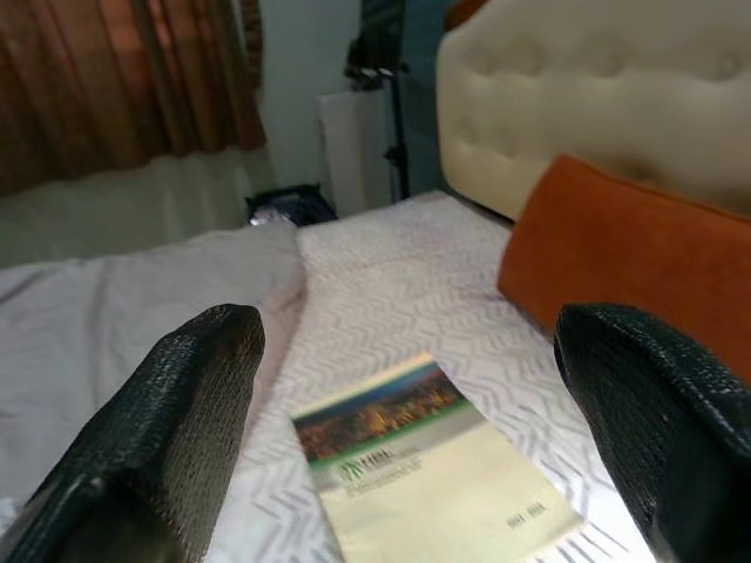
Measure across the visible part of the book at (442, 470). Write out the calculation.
Actual size ~ 20.2 cm
Endpoints: (330, 522), (508, 441)
Apparent size = sqrt((508 - 330)**2 + (522 - 441)**2) = 196 px
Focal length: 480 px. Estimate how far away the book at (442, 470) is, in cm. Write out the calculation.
Depth = focal length * actual size / apparent size = 480 * 20.2 / 196 = 49.5 cm
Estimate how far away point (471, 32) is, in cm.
95.8
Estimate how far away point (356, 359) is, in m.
0.68
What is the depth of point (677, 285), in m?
0.47
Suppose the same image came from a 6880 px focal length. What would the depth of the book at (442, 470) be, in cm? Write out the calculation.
Depth = focal length * actual size / apparent size = 6880 * 20.2 / 196 = 709.1 cm
